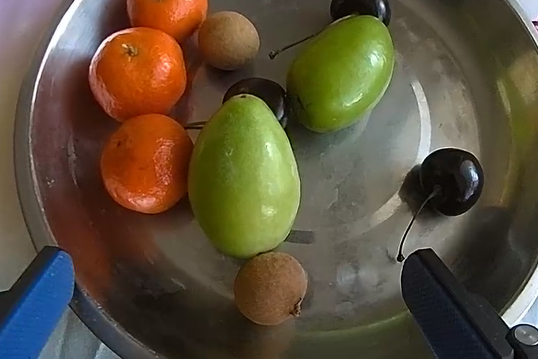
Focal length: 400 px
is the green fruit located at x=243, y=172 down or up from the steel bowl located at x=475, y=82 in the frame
Down
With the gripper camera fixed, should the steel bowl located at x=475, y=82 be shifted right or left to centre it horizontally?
Left
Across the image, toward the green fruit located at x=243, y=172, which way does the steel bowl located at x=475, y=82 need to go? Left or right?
Left
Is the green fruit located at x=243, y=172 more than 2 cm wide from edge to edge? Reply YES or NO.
YES
